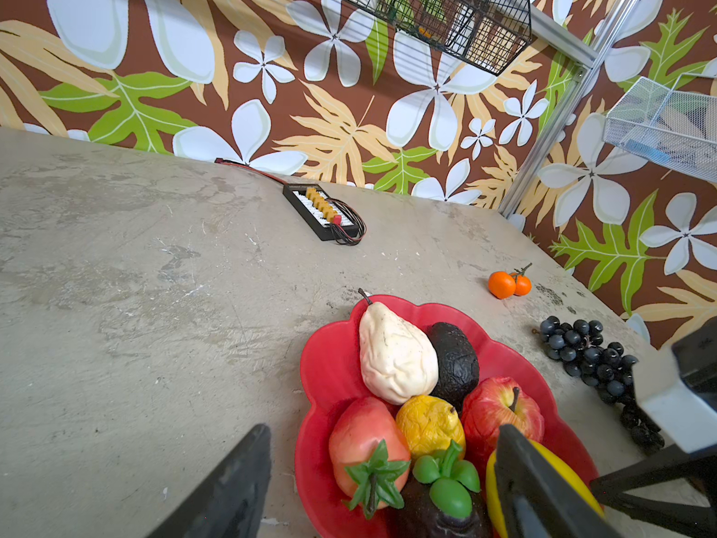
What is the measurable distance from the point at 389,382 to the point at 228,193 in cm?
38.5

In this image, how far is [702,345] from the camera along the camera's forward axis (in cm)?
12.7

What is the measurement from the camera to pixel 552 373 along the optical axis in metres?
0.397

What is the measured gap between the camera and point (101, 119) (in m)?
0.514

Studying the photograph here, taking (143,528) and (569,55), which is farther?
(569,55)

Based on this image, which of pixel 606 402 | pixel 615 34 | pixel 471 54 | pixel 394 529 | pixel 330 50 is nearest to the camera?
pixel 394 529

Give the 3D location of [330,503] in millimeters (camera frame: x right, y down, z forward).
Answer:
(-16, 132, 189)

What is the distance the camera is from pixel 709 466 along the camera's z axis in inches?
6.19

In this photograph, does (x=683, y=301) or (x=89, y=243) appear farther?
(x=683, y=301)

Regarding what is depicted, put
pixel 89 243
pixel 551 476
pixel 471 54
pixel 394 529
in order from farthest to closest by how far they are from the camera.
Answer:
pixel 471 54 > pixel 89 243 > pixel 394 529 > pixel 551 476

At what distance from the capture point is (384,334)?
271 mm

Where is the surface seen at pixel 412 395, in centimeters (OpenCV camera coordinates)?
(4.6, 9.9, 25.7)

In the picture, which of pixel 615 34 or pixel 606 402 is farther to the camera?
pixel 615 34

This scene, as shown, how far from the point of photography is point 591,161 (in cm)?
71.0

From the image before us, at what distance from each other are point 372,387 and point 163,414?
156 mm

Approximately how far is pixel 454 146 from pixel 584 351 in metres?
0.526

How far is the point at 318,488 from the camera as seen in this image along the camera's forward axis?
19.0 cm

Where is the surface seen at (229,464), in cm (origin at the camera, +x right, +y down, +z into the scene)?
(-3.1, 4.4, 7.8)

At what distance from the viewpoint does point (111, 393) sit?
9.43 inches

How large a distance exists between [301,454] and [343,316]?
0.185 meters

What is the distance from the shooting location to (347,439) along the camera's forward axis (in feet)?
0.656

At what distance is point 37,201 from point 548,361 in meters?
0.642

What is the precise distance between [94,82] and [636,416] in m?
0.846
